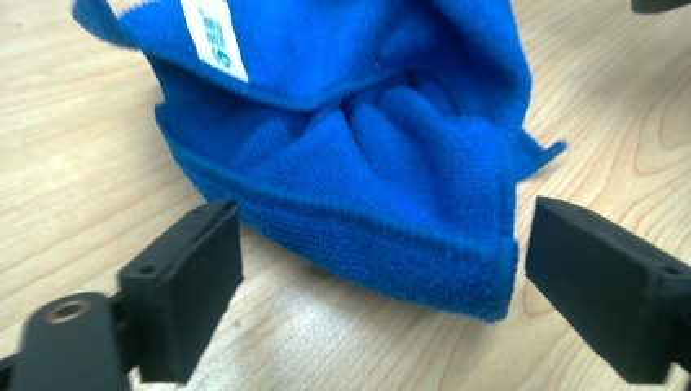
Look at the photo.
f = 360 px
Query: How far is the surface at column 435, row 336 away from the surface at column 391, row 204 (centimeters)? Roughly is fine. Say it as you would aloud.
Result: Five centimetres
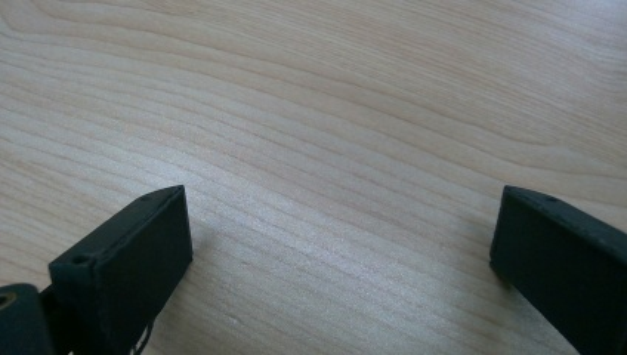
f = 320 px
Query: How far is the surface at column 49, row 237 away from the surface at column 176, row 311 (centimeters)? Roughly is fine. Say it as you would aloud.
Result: Five centimetres
